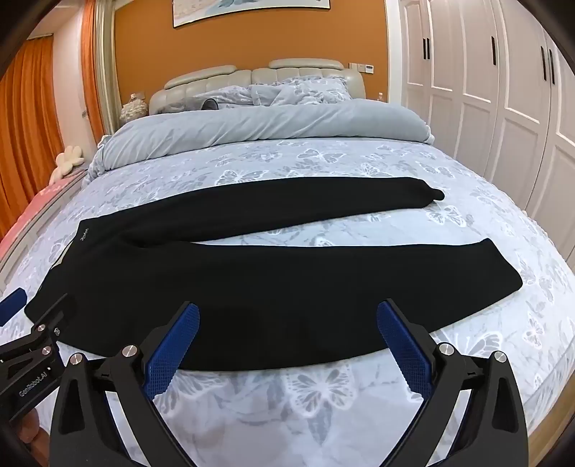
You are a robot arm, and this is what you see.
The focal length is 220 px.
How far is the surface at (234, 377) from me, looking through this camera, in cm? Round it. It's about 18 centimetres away.
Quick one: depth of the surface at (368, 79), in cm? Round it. Roughly 164 centimetres from the viewpoint.
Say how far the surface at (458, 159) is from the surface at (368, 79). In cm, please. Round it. Roughly 116 centimetres.
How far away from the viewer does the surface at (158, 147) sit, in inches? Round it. Depth: 33 inches.
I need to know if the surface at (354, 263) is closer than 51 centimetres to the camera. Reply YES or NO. YES
